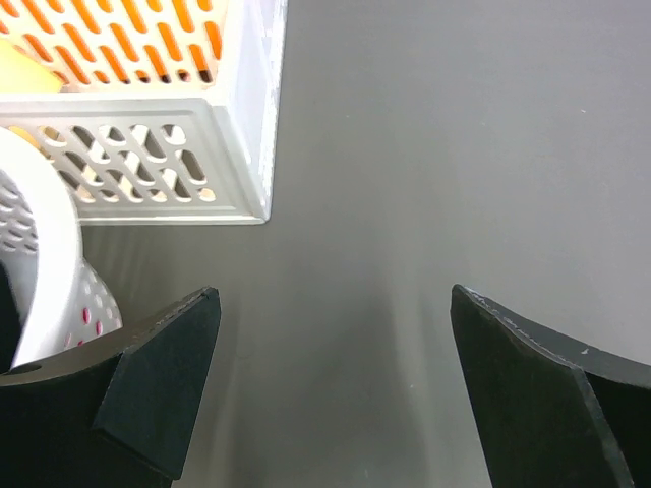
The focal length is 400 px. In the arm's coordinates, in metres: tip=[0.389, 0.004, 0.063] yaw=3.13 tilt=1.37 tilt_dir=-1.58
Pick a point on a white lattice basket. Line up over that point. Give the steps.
White lattice basket: at (170, 146)
Going straight down, the gripper lands at: (334, 331)
Error right in the image ~ -0.066 m
Error up in the image ~ 0.053 m
Image right, in the arm's axes = (cos(yaw), sin(yaw)) = (cos(3.13), sin(3.13)) = (-1.000, 0.012)
Image up, in the arm's axes = (-sin(yaw), cos(yaw)) = (-0.012, -1.000)
Move = error right * image right + error up * image up = -0.066 * (-1.000, 0.012) + 0.053 * (-0.012, -1.000) = (0.065, -0.054) m
New position = tip + move = (0.389, 0.004) + (0.065, -0.054) = (0.454, -0.050) m
Distance to move = sqrt(0.065**2 + (-0.054)**2) = 0.085 m
Lined up before moving (within 0.02 m)? 0.085 >= 0.02, so no
